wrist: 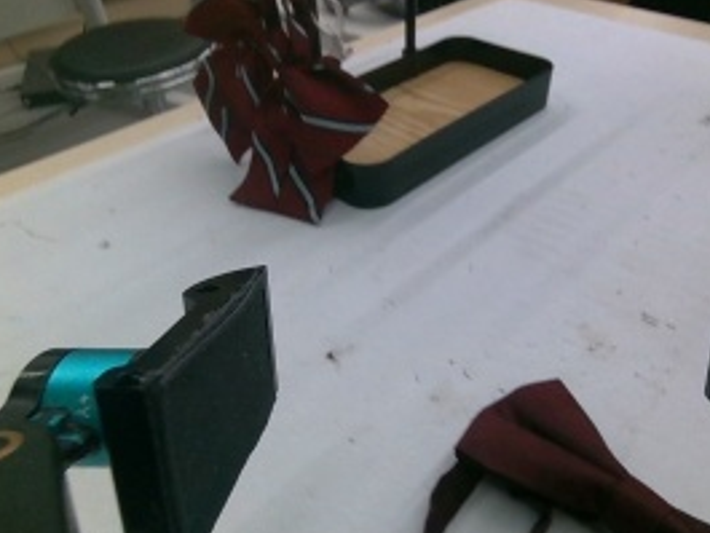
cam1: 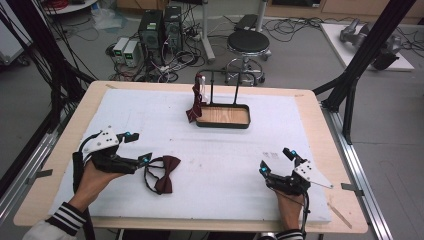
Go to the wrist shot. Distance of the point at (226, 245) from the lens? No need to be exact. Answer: 325 millimeters
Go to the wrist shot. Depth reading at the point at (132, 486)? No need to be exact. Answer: 70 millimeters
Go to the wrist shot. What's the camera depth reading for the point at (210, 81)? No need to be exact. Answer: 380 millimeters
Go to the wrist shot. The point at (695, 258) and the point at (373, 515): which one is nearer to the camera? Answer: the point at (373, 515)
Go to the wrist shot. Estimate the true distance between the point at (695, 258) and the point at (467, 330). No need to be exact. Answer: 133 millimeters
